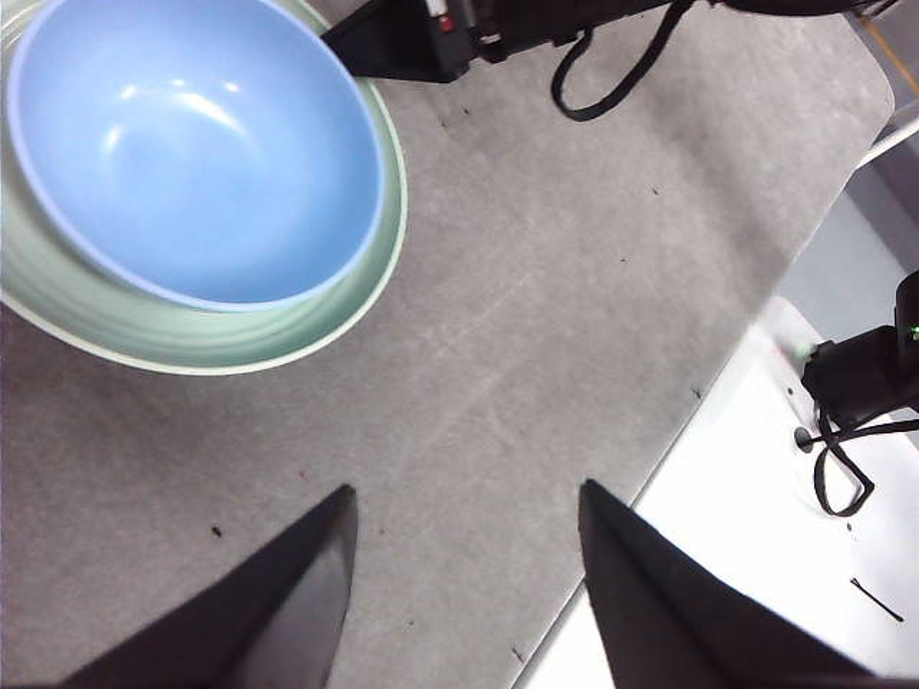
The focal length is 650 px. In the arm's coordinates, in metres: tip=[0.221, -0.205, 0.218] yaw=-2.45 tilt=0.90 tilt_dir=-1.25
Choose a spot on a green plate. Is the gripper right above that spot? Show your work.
Green plate: pixel (55, 290)
Where the gripper would land: (281, 598)
Error right in the picture ≈ -0.104 m
Error up in the picture ≈ 0.098 m
Picture right, in the arm's axes = (cos(yaw), sin(yaw)) = (cos(-2.45), sin(-2.45)) = (-0.770, -0.638)
Picture up, in the arm's axes = (-sin(yaw), cos(yaw)) = (0.638, -0.770)
Move = error right × picture right + error up × picture up = -0.104 × (-0.770, -0.638) + 0.098 × (0.638, -0.770) = (0.143, -0.009) m
New position = tip + move = (0.221, -0.205) + (0.143, -0.009) = (0.364, -0.214) m
Distance to move = √(0.143² + (-0.009)²) = 0.143 m
Lined up (within 0.02 m)? 0.143 ≥ 0.02, so no
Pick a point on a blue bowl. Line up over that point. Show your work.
Blue bowl: pixel (196, 144)
Where the gripper would land: (281, 598)
Error right in the picture ≈ -0.071 m
Error up in the picture ≈ 0.195 m
Picture right, in the arm's axes = (cos(yaw), sin(yaw)) = (cos(-2.45), sin(-2.45)) = (-0.770, -0.638)
Picture up, in the arm's axes = (-sin(yaw), cos(yaw)) = (0.638, -0.770)
Move = error right × picture right + error up × picture up = -0.071 × (-0.770, -0.638) + 0.195 × (0.638, -0.770) = (0.179, -0.105) m
New position = tip + move = (0.221, -0.205) + (0.179, -0.105) = (0.400, -0.310) m
Distance to move = √(0.179² + (-0.105)²) = 0.208 m
Already lined up (within 0.02 m)? 0.208 ≥ 0.02, so no
